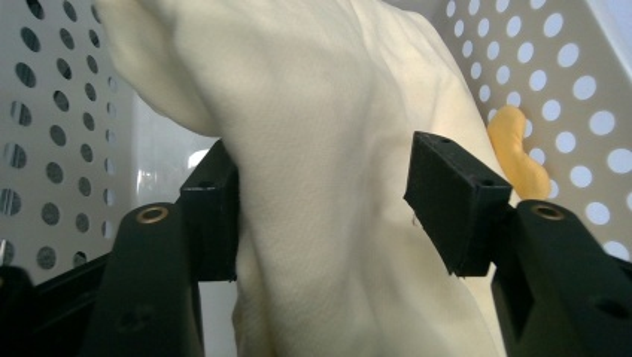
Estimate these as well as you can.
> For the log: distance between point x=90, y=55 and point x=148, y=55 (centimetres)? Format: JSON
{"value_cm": 8.4}
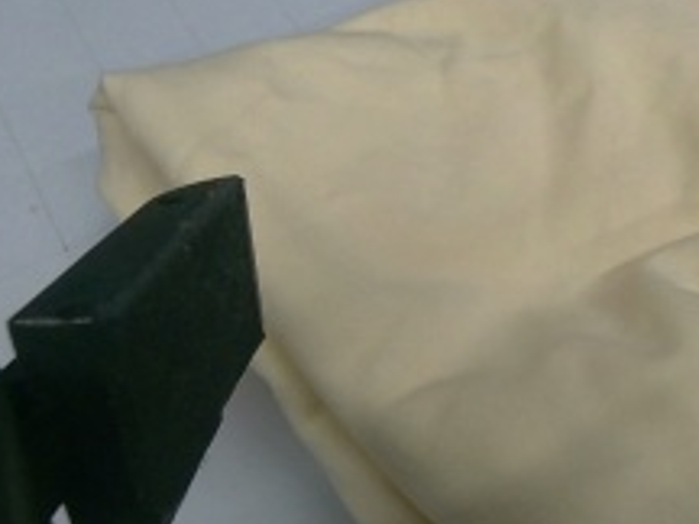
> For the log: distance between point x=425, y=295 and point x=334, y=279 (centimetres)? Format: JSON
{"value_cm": 1.9}
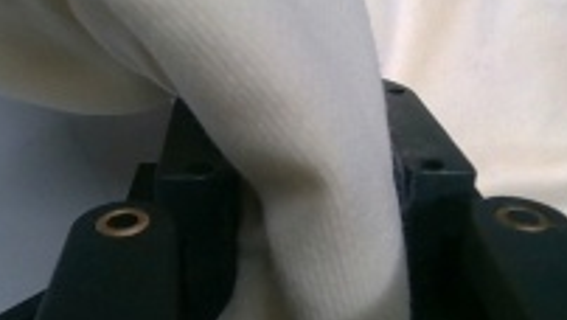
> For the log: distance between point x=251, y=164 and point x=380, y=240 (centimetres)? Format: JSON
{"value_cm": 1.9}
